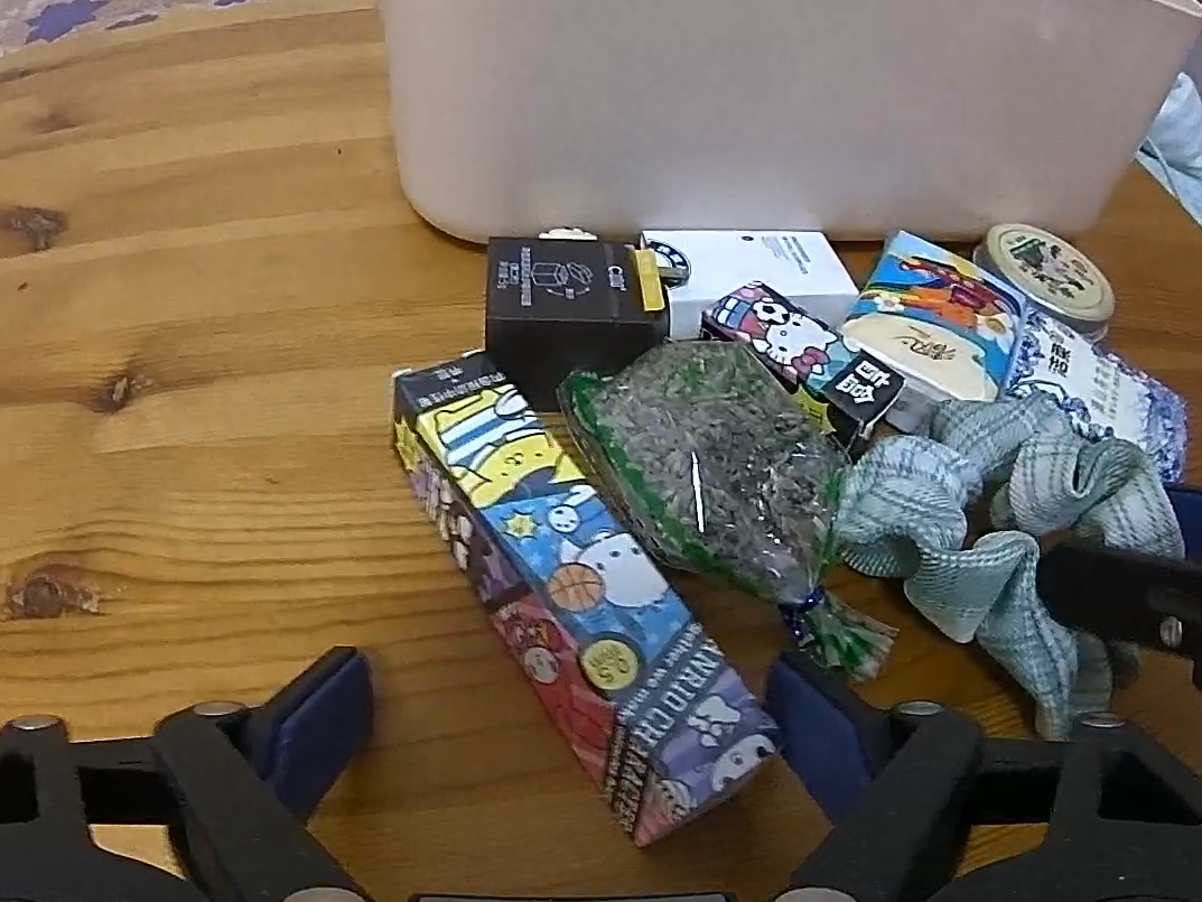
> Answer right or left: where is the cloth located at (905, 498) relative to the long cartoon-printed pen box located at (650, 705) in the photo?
Right
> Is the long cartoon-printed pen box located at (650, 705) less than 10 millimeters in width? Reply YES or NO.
NO
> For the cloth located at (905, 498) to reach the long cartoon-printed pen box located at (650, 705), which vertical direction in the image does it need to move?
Down
